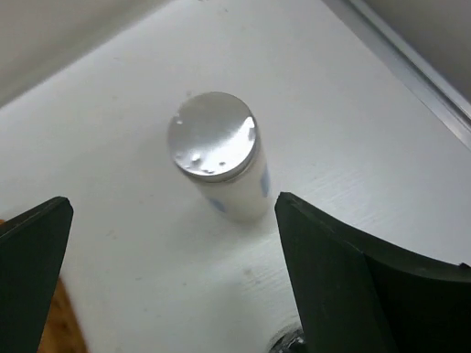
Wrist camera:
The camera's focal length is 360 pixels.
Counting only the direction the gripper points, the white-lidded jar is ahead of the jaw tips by 6.3 cm.
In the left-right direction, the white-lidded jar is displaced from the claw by 2.5 cm to the right.
